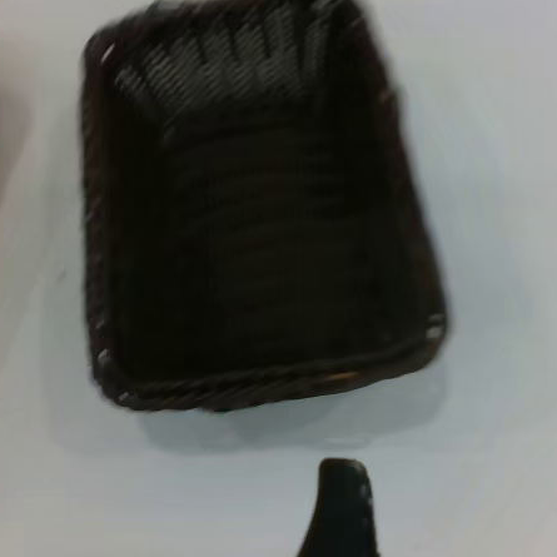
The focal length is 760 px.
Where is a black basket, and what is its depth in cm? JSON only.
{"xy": [262, 267], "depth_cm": 56.1}
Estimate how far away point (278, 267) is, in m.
0.559
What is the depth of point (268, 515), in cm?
49.4
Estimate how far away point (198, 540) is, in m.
0.492
